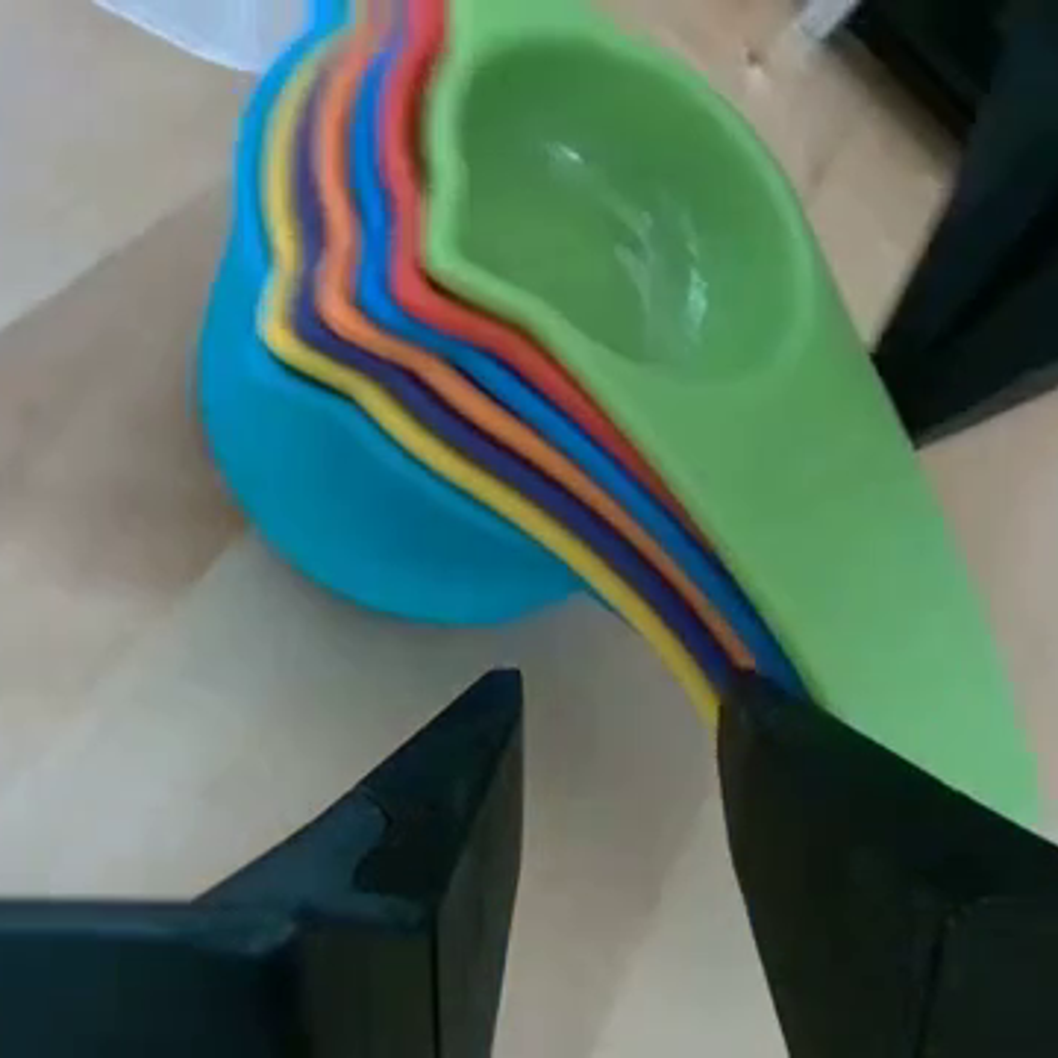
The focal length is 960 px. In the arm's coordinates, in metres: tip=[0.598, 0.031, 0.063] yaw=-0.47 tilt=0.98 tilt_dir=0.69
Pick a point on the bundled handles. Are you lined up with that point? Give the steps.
Bundled handles: at (712, 636)
Spot straight below the gripper: (428, 804)
Error right in the picture ≈ 0.010 m
Error up in the picture ≈ 0.009 m
Picture right, in the arm's axes = (cos(yaw), sin(yaw)) = (cos(-0.47), sin(-0.47)) = (0.892, -0.453)
Picture up, in the arm's axes = (-sin(yaw), cos(yaw)) = (0.453, 0.892)
Move = error right × picture right + error up × picture up = 0.010 × (0.892, -0.453) + 0.009 × (0.453, 0.892) = (0.013, 0.003) m
Goal = tip + move = (0.598, 0.031) + (0.013, 0.003) = (0.611, 0.034) m
Distance to move = √(0.013² + 0.003²) = 0.013 m
Lined up (within 0.02 m)? 0.013 < 0.02, so yes
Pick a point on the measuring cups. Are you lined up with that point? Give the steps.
Measuring cups: at (459, 442)
Spot straight below the gripper: (428, 804)
Error right in the picture ≈ -0.025 m, after correcting for the viewing angle (in raw pixels, the point is right of the landing spot)
Error up in the picture ≈ 0.022 m
Picture right, in the arm's axes = (cos(yaw), sin(yaw)) = (cos(-0.47), sin(-0.47)) = (0.892, -0.453)
Picture up, in the arm's axes = (-sin(yaw), cos(yaw)) = (0.453, 0.892)
Move = error right × picture right + error up × picture up = -0.025 × (0.892, -0.453) + 0.022 × (0.453, 0.892) = (-0.012, 0.031) m
Goal = tip + move = (0.598, 0.031) + (-0.012, 0.031) = (0.586, 0.062) m
Distance to move = √((-0.012)² + 0.031²) = 0.033 m
Lined up (within 0.02 m)? 0.033 ≥ 0.02, so no
